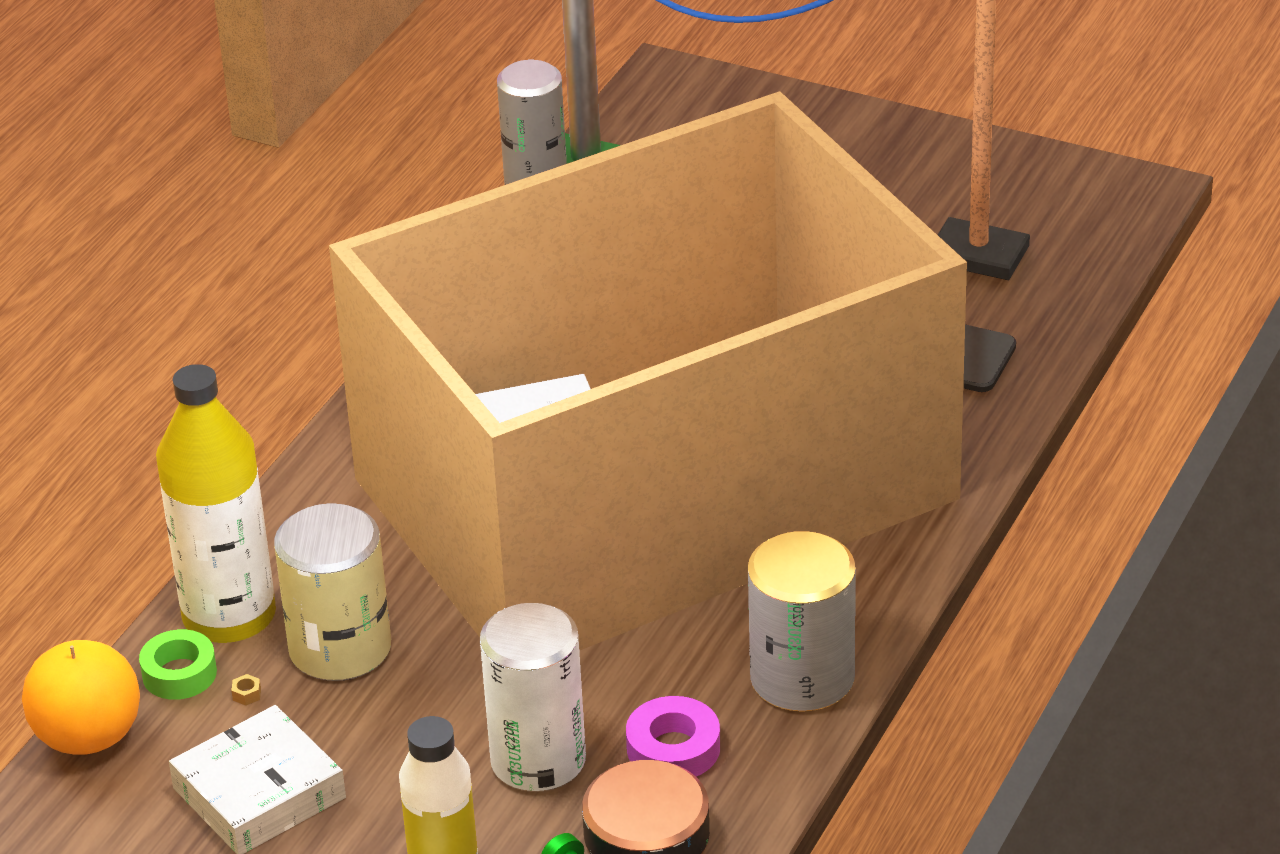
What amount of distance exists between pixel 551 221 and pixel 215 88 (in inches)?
83.13

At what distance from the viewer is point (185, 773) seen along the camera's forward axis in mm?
2369

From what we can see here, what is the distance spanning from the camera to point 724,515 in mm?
2490

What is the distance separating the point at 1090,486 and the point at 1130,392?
7.09 inches

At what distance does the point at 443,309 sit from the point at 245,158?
195.6 cm

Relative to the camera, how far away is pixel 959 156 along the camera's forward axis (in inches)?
116.57

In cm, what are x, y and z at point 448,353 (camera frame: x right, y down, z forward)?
(-14.4, -5.5, 261.4)

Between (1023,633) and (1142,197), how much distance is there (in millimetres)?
925

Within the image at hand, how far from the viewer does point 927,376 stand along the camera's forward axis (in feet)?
8.256

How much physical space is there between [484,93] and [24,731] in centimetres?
127.7

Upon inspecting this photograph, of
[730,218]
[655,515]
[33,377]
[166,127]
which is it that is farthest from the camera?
[166,127]

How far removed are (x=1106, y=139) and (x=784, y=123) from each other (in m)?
1.889

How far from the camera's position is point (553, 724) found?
2.342 m

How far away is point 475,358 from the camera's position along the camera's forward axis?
2630mm

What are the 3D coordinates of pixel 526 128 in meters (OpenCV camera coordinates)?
(-0.093, -0.244, 2.841)

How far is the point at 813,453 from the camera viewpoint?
8.206 feet

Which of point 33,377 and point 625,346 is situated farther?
point 33,377

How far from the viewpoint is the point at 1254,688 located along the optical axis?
2798mm

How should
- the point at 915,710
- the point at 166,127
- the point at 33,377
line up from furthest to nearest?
the point at 166,127, the point at 33,377, the point at 915,710

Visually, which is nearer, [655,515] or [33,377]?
[655,515]

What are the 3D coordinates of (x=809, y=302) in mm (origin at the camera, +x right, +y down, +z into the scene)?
(132, -97, 2703)

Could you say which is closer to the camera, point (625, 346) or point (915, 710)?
point (625, 346)

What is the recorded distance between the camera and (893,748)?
3.601 metres
